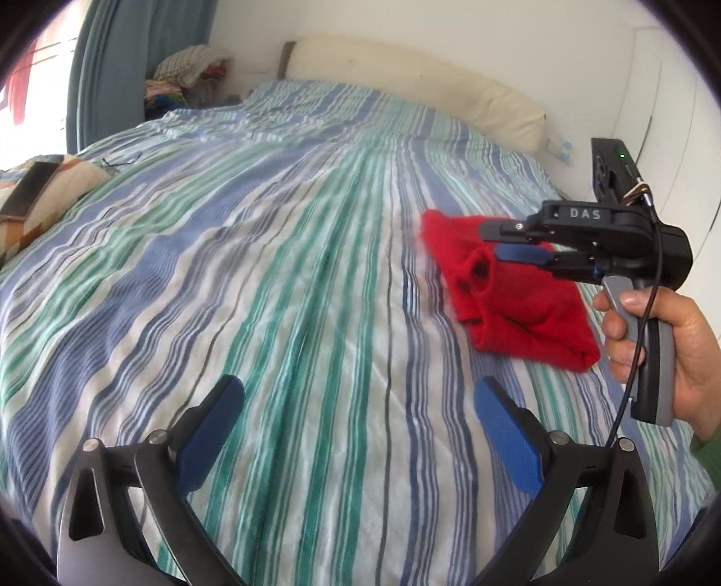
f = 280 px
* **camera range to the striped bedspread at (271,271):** 9 in
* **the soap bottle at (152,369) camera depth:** soap bottle not visible
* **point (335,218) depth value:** 13 in
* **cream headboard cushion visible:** 1
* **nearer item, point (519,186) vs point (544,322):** point (544,322)
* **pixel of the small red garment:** (518,289)
